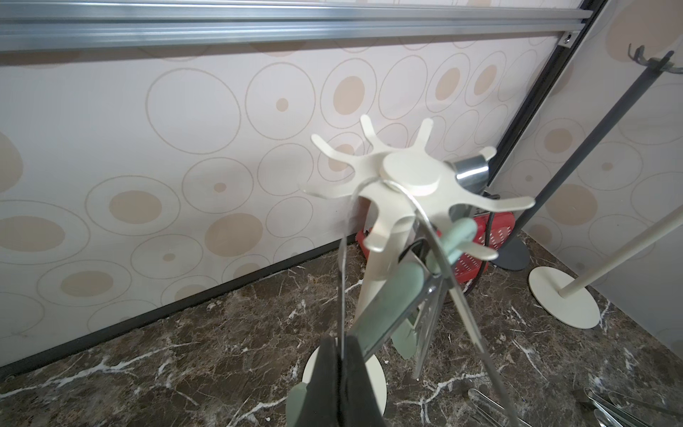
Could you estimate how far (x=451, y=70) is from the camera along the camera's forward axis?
45.3cm

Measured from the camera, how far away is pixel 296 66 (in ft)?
1.05

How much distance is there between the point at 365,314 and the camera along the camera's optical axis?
12.4 centimetres

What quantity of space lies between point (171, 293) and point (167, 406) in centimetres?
18.0

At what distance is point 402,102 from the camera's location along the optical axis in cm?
44.9

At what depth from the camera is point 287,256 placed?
0.57 m

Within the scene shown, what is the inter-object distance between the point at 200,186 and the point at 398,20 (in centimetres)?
35.6

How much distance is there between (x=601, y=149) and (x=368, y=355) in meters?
0.75

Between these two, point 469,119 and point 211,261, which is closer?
point 211,261

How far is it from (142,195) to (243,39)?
0.801ft

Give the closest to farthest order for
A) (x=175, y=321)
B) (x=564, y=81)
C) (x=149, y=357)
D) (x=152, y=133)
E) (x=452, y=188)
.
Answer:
1. (x=452, y=188)
2. (x=152, y=133)
3. (x=149, y=357)
4. (x=175, y=321)
5. (x=564, y=81)

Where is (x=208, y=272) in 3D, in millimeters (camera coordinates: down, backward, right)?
(112, -481, -263)

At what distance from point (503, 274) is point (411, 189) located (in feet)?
2.00

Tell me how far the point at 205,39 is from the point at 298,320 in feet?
1.39

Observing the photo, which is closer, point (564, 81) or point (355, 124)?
point (355, 124)

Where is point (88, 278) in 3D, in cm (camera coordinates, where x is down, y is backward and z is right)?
(9.4, -36.9, -38.8)

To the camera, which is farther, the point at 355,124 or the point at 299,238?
the point at 299,238

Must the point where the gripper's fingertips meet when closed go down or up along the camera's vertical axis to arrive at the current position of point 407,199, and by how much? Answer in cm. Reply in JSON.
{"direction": "up", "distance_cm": 5.6}

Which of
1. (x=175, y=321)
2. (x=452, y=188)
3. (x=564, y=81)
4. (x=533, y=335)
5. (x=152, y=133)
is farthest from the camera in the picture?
(x=564, y=81)

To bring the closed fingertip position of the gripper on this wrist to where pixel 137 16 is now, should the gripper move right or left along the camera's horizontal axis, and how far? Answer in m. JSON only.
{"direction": "left", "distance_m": 0.173}

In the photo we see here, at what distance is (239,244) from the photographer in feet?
1.57

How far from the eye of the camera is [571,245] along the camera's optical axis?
0.64 metres

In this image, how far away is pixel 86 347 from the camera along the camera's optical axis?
40.7 cm

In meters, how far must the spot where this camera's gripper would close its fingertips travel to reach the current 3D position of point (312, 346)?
0.38

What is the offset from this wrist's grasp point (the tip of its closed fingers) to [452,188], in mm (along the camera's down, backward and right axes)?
(-61, -13, 52)

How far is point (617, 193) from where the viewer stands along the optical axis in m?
0.54

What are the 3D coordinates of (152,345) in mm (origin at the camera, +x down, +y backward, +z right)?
(214, -409, -319)
